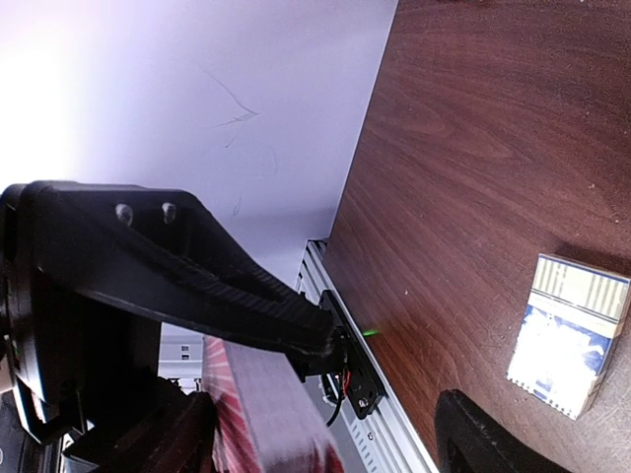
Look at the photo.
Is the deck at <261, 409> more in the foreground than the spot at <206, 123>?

yes

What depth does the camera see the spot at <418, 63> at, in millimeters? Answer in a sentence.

Looking through the camera, the spot at <418, 63> is about 336 millimeters away.

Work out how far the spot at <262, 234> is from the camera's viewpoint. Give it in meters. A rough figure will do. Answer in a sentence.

The distance between the lens and the spot at <262, 234> is 0.58 meters.

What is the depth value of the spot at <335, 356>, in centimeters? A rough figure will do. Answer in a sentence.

From the viewpoint of this photo, the spot at <335, 356> is 42 centimeters away.

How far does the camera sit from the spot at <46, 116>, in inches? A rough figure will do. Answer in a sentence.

The estimated depth of the spot at <46, 116> from the camera is 14 inches.

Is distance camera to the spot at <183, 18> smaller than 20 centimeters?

no

